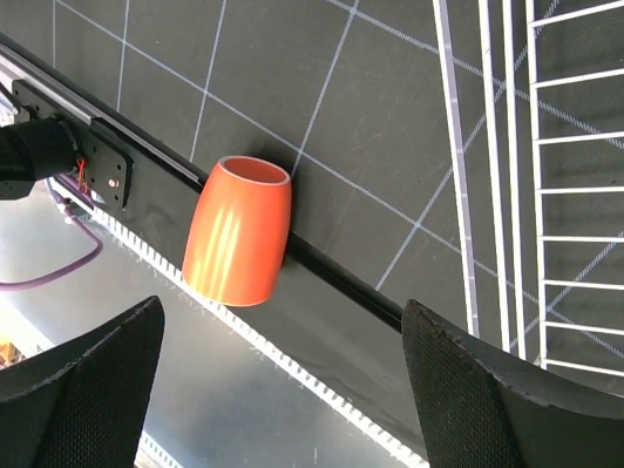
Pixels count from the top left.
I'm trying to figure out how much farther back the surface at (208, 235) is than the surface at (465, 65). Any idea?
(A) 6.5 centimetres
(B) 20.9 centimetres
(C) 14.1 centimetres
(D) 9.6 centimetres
A
